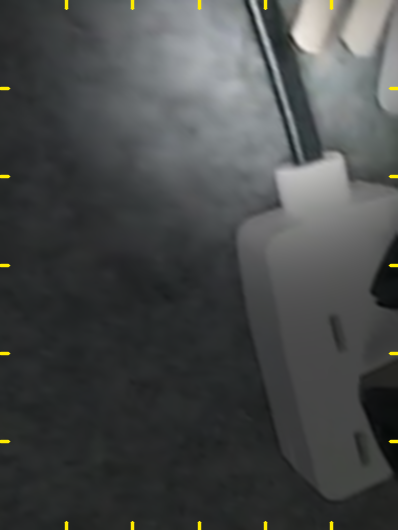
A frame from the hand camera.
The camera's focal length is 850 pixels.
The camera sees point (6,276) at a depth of 136mm.
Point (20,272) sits 137mm from the camera.
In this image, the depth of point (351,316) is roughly 137mm.
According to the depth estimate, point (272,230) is 136mm from the camera.
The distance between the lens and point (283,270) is 133mm.
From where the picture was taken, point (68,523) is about 149mm away.
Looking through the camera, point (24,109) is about 131mm away.
